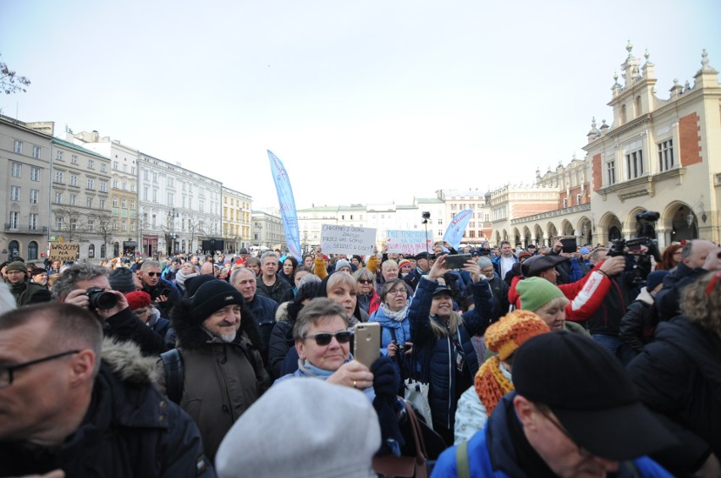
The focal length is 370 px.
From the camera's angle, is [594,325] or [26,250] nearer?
[594,325]

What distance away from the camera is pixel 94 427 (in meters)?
1.36

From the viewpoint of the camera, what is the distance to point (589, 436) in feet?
3.71

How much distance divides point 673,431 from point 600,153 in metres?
37.0

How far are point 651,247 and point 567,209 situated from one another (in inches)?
1527

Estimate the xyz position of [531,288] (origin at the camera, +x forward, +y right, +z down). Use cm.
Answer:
(275, 127, 36)

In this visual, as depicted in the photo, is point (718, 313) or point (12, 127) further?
point (12, 127)

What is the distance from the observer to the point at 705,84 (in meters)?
22.4

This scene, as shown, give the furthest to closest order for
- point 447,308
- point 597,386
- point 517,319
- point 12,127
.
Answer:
point 12,127 → point 447,308 → point 517,319 → point 597,386

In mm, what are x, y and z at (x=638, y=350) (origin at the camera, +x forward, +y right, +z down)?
(3109, 2337, 939)

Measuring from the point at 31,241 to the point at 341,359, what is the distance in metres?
54.8

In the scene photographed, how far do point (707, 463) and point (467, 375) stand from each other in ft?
5.73

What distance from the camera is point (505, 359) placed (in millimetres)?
2088

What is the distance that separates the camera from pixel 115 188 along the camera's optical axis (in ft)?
183

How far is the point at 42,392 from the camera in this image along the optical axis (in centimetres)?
131

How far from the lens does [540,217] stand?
145 ft

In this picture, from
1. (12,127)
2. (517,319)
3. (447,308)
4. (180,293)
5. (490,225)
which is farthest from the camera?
(490,225)

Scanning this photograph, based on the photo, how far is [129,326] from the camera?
2637mm

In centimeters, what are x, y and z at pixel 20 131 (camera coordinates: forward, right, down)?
(4084, -3752, -1187)

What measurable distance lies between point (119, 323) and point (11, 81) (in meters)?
8.41

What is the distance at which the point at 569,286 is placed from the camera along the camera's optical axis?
13.8 ft

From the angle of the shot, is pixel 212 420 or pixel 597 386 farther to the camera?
pixel 212 420

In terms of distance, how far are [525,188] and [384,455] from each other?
61887 millimetres
